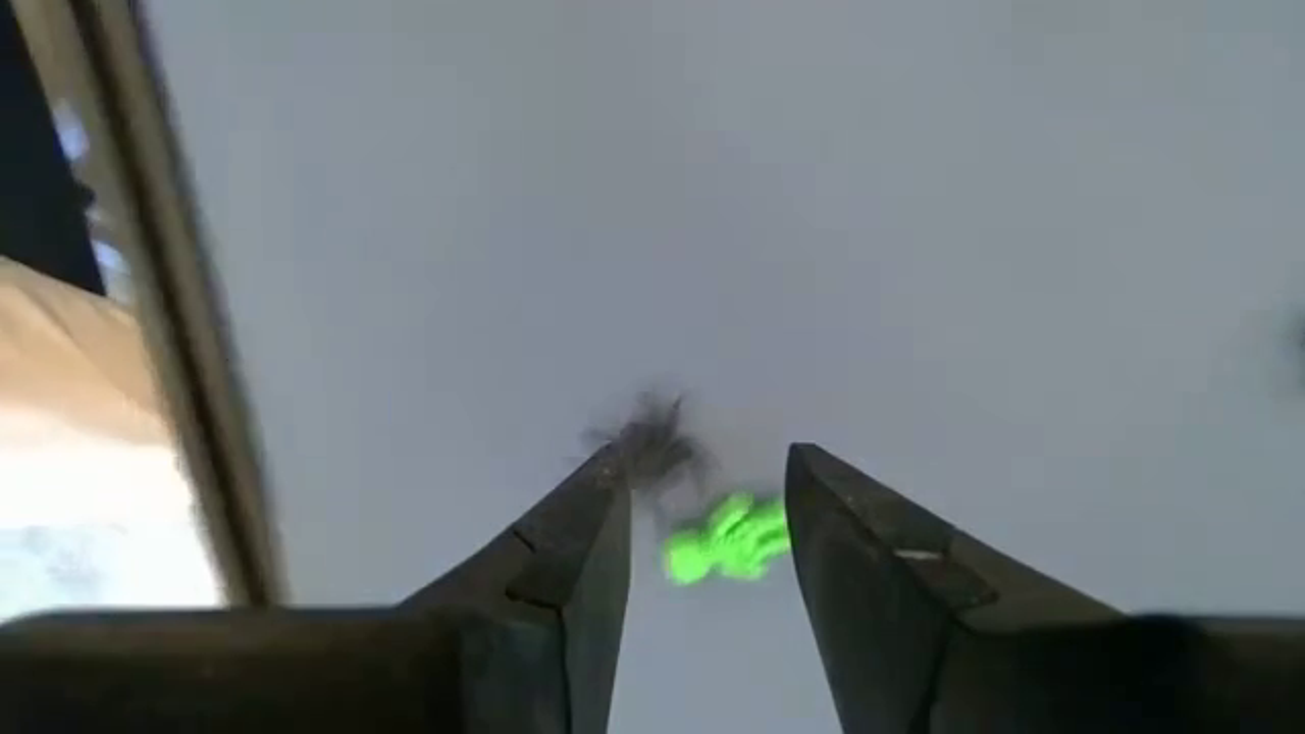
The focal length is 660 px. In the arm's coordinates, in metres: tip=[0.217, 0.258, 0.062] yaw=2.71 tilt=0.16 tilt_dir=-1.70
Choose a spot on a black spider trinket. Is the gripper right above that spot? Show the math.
Black spider trinket: at (651, 433)
Going straight down, the gripper lands at: (703, 386)
Error right in the picture ≈ -0.013 m
Error up in the picture ≈ -0.012 m
Picture right, in the arm's axes = (cos(yaw), sin(yaw)) = (cos(2.71), sin(2.71)) = (-0.908, 0.418)
Picture up, in the arm's axes = (-sin(yaw), cos(yaw)) = (-0.418, -0.908)
Move = error right × picture right + error up × picture up = -0.013 × (-0.908, 0.418) + (-0.012) × (-0.418, -0.908) = (0.017, 0.005) m
Target = tip + move = (0.217, 0.258) + (0.017, 0.005) = (0.234, 0.263) m
Length of the move = √(0.017² + 0.005²) = 0.018 m
Lined up (within 0.02 m)? 0.018 < 0.02, so yes
